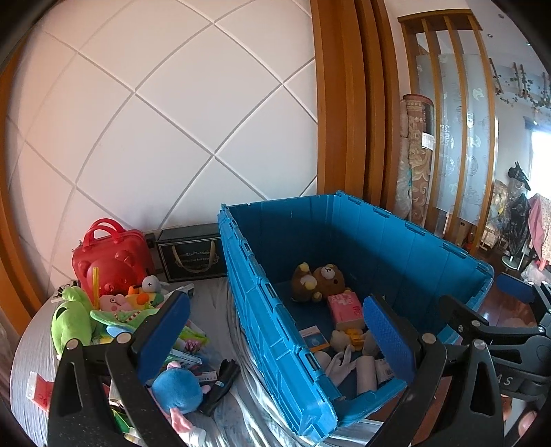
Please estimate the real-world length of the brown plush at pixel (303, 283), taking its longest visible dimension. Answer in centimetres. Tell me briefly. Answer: close to 11.6 centimeters
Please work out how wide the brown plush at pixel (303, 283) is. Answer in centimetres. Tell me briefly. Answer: 7.4 centimeters, roughly.
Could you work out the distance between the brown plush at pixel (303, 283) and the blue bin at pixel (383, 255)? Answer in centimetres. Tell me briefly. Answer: Around 23.7 centimeters.
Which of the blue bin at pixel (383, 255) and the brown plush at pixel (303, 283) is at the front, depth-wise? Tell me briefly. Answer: The blue bin.
